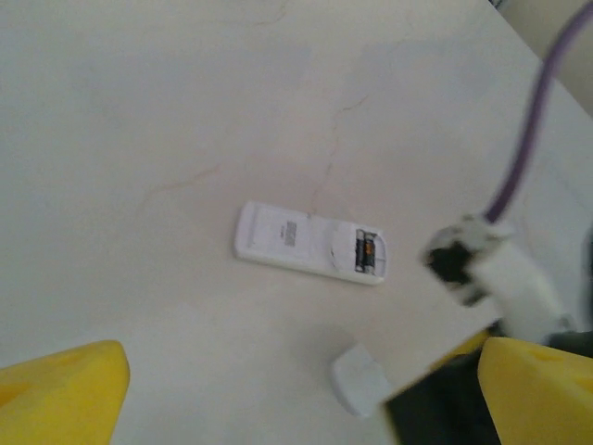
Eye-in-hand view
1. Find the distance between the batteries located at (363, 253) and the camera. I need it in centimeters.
34.1
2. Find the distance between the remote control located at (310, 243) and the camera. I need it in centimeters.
33.1
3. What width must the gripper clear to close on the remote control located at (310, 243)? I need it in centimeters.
5.5
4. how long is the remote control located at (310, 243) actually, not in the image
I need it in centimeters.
14.4
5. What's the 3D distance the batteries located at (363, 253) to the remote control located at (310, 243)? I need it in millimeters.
52
